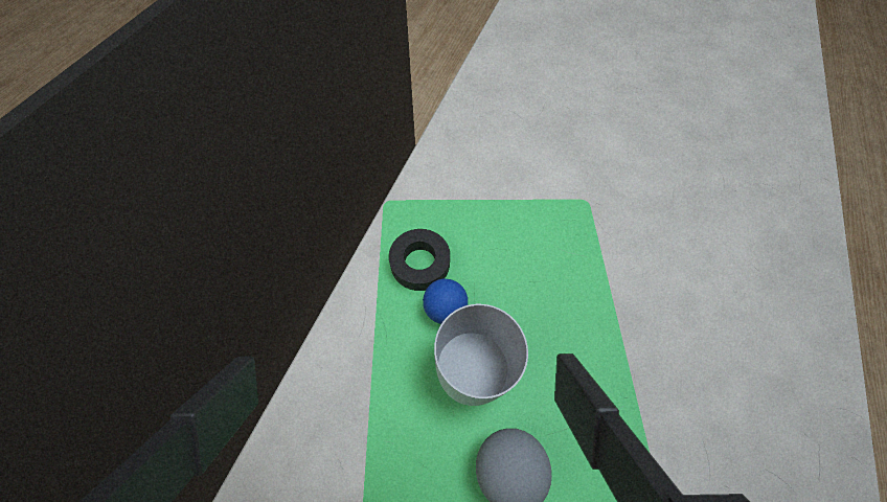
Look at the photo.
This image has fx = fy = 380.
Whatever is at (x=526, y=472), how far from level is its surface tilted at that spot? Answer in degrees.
approx. 9 degrees
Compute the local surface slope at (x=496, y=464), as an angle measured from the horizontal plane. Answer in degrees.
approx. 36 degrees
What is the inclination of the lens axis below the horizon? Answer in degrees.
approx. 62 degrees
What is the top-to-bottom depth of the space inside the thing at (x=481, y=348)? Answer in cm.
approx. 7 cm
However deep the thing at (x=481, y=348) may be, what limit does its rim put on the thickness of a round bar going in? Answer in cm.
approx. 7 cm
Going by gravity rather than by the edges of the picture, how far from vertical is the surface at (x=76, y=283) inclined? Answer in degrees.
approx. 0 degrees
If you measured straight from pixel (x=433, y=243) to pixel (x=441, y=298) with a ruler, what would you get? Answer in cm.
approx. 7 cm
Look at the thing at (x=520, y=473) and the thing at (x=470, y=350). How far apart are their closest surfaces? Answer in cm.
approx. 2 cm
